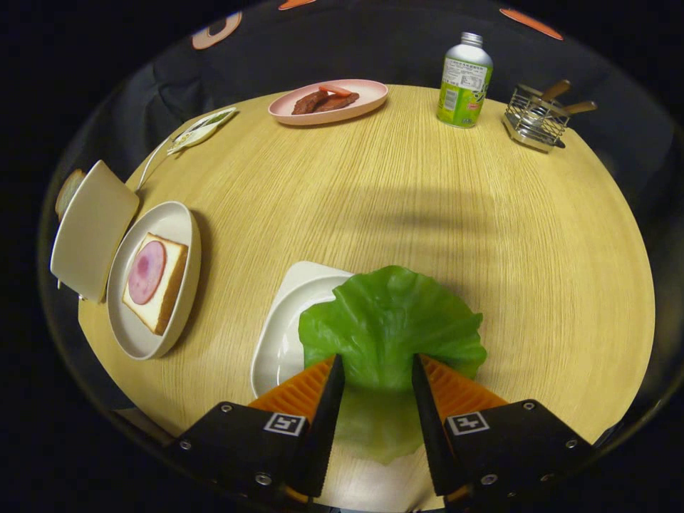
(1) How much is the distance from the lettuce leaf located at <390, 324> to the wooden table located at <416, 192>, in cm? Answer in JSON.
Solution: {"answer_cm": 14.4}
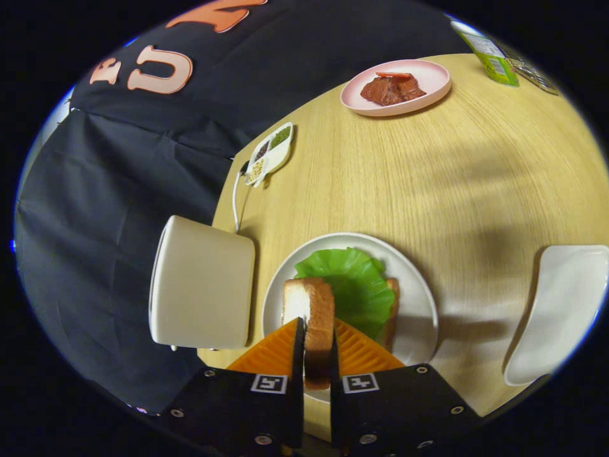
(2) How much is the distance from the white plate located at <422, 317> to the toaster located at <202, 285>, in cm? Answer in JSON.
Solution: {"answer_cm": 26.6}
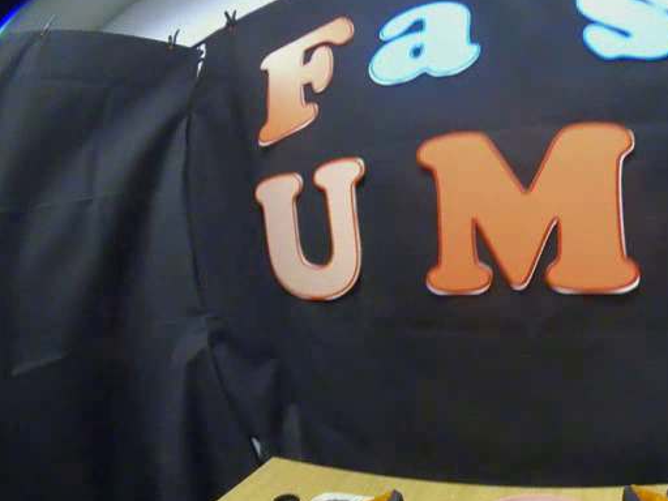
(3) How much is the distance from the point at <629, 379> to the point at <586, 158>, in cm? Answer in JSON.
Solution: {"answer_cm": 43.1}
